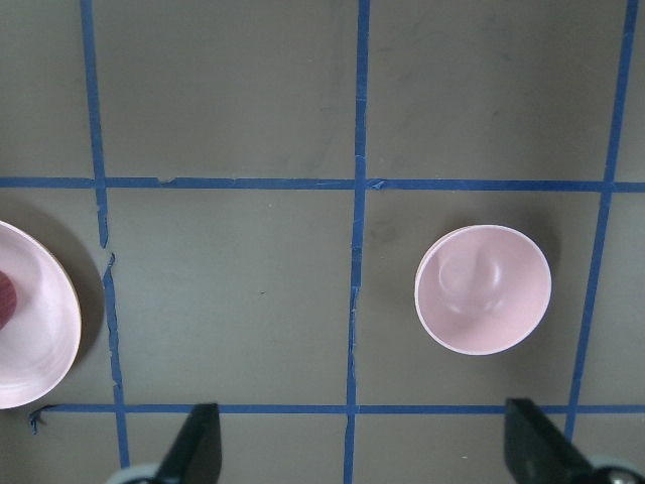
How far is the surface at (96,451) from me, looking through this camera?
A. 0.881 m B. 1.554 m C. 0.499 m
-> C.
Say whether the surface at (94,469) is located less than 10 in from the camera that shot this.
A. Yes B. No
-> B.
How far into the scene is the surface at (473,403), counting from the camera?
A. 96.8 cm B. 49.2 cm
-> B.
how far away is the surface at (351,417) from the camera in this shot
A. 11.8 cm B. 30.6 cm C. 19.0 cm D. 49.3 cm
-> D.
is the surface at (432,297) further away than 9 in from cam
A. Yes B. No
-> A.
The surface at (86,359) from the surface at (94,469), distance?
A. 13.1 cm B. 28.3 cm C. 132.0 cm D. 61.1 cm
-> A.
